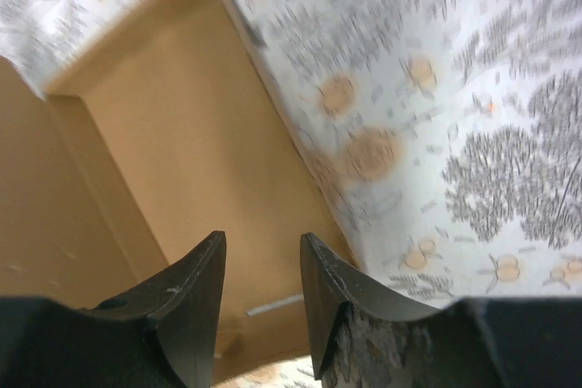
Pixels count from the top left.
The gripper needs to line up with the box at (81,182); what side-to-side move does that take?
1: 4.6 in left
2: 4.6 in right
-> 1
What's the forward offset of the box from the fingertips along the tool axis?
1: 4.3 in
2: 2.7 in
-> 2
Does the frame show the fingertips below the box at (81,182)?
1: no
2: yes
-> 2
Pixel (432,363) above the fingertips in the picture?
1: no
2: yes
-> 1
